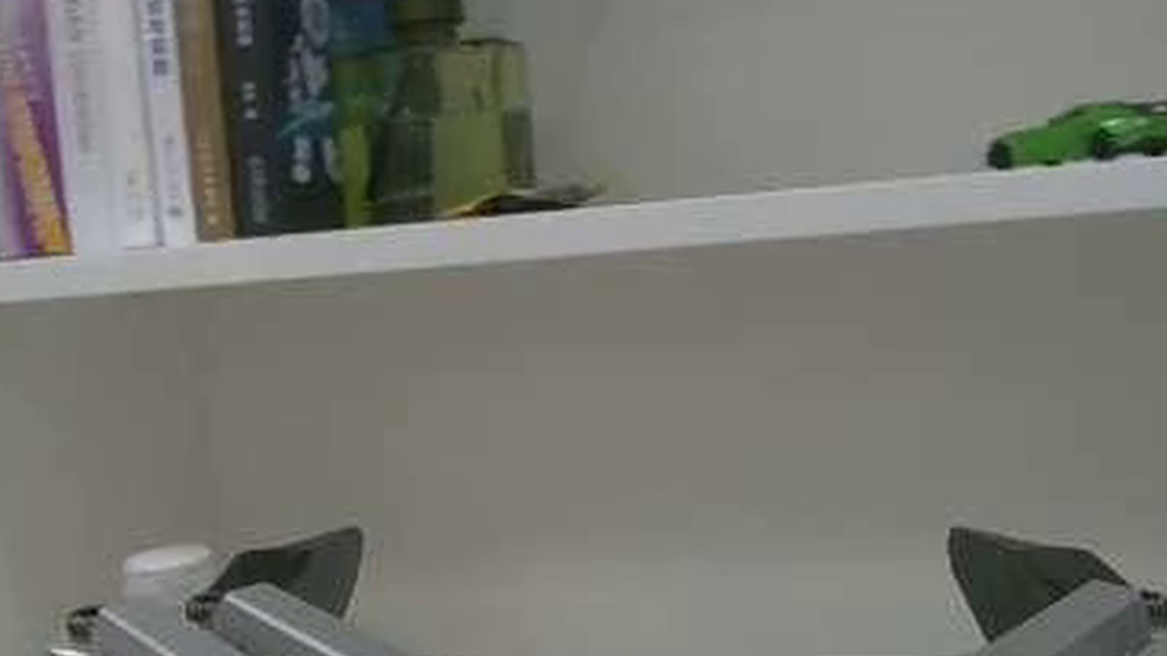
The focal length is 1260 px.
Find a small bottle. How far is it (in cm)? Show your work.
Position in the image: (436, 104)
Edges: (339, 112), (527, 94)
Apparent size = √((527 − 339)² + (112 − 94)²) = 189 px
Actual size ≈ 9.6 cm
Depth = focal length × actual size ÷ apparent size = 1260 × 9.6 ÷ 189 = 64.0 cm
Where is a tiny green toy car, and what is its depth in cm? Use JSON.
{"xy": [1095, 132], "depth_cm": 49.5}
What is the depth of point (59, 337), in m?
0.664
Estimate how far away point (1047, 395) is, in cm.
68.5
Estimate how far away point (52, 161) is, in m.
0.612
